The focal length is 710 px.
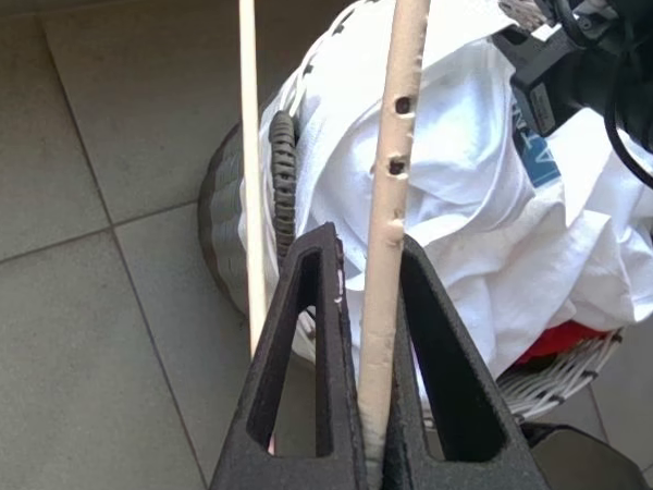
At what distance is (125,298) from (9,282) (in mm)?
116

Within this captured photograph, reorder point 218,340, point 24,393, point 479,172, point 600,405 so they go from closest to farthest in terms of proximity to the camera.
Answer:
1. point 479,172
2. point 24,393
3. point 218,340
4. point 600,405

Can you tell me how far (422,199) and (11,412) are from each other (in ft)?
1.48

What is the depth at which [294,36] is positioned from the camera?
0.88 metres

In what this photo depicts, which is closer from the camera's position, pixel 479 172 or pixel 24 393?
pixel 479 172

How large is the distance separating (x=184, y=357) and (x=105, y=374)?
86 millimetres

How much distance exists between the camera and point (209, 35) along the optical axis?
823 mm

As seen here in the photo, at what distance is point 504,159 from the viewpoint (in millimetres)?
470

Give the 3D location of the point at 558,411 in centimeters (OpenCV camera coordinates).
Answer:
(32.9, 23.6, 101.5)

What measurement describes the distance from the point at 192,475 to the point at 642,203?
508 mm

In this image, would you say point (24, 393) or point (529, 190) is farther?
point (24, 393)

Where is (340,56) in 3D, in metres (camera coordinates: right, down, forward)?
(0.008, -0.122, 0.468)

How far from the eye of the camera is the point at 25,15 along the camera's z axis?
2.350ft

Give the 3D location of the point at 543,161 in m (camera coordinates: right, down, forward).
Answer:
(0.152, -0.058, 0.511)

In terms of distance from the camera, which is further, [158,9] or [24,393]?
[158,9]

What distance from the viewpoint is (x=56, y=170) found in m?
0.71

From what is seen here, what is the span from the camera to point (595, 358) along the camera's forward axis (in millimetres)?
593

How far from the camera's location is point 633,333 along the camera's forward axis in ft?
3.69

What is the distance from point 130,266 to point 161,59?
0.770 feet

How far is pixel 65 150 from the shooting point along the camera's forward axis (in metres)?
0.72

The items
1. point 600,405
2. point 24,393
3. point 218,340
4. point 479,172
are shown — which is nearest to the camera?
point 479,172

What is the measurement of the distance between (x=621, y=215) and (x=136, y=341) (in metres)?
0.47

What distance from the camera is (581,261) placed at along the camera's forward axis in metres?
0.51
